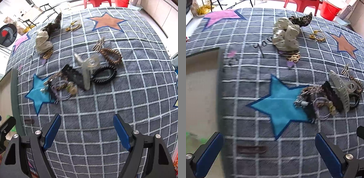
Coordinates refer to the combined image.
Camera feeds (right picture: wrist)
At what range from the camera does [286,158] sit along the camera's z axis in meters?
0.180

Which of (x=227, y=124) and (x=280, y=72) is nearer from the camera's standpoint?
(x=227, y=124)

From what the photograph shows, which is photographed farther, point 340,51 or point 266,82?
point 340,51

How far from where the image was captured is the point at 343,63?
293 millimetres

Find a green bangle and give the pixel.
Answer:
[186,141]

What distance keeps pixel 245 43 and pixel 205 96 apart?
6.69 inches

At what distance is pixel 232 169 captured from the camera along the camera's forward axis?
0.158 metres

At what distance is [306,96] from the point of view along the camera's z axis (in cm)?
22.1

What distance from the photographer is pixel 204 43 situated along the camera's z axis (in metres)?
0.265

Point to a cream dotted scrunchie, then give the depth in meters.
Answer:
[285,34], 0.239 meters

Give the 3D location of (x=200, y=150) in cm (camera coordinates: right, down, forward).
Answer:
(-5.9, 4.7, 6.3)

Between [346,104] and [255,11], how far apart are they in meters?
0.434

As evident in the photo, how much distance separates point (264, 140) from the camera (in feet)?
0.622

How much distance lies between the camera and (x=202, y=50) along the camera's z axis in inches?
10.05

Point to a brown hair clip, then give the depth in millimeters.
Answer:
(251,149), 179 millimeters

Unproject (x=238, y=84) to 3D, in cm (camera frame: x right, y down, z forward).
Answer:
(-7.6, -1.2, 22.5)

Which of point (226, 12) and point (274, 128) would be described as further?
point (226, 12)

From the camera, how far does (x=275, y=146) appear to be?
0.187 m

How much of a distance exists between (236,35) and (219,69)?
15.0 centimetres

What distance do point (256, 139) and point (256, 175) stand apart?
0.075 m
